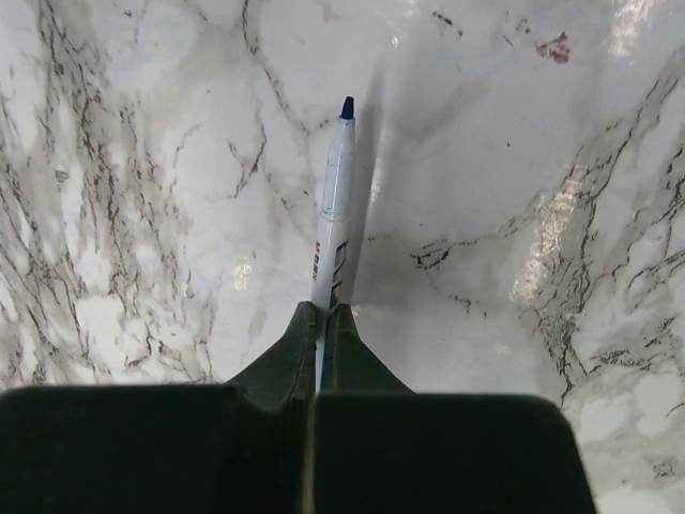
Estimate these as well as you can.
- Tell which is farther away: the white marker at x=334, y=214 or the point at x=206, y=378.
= point at x=206, y=378
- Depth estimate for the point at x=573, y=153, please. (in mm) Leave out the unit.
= 119
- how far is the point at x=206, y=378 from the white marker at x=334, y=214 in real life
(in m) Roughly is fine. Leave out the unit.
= 0.12
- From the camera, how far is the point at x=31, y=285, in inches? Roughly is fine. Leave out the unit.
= 8
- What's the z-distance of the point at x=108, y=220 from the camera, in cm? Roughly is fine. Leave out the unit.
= 17
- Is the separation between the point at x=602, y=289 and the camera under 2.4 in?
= No
